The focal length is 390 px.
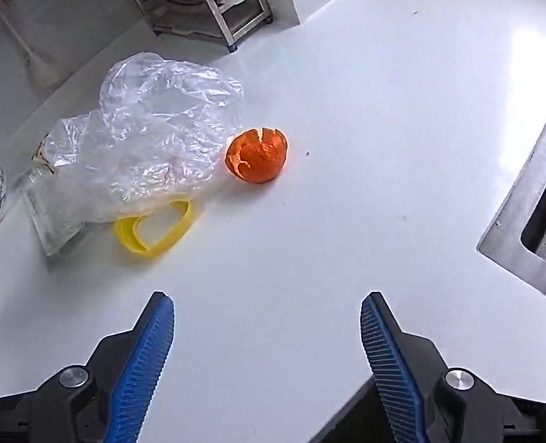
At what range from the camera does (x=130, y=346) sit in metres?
0.091

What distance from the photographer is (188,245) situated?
0.321 meters

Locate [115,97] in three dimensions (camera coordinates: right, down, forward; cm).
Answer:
(-11.9, -9.4, 26.8)

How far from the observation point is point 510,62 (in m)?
0.317

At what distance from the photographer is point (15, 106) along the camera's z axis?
1.632 ft

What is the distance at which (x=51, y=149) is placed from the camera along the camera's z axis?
26.9 centimetres

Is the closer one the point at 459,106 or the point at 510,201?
the point at 510,201

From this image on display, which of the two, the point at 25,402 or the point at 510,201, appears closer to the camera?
the point at 25,402

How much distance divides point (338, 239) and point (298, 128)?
0.415 feet

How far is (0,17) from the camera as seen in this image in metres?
0.406

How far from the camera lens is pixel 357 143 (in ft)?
1.057

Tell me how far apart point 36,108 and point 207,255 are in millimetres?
442

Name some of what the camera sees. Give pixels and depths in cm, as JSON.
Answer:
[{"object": "white countertop", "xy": [391, 160], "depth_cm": 30.2}]

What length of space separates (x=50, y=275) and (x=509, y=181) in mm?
435

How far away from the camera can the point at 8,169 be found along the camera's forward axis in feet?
1.714

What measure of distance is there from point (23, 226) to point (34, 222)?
26 mm

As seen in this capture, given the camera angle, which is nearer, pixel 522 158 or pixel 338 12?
pixel 522 158

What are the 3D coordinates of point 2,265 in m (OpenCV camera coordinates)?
(-0.339, 0.058, 0.401)
